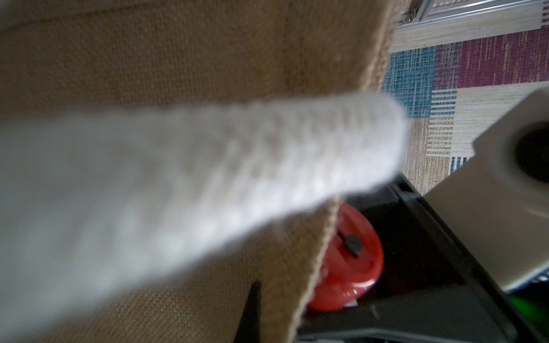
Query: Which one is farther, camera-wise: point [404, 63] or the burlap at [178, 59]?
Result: point [404, 63]
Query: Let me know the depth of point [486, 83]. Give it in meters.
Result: ~0.555 meters
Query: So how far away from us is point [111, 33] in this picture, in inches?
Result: ~3.5 inches
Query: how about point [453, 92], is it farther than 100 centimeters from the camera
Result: no
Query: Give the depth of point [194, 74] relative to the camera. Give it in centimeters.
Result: ~9.0 centimeters
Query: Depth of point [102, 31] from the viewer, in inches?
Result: ~3.6 inches
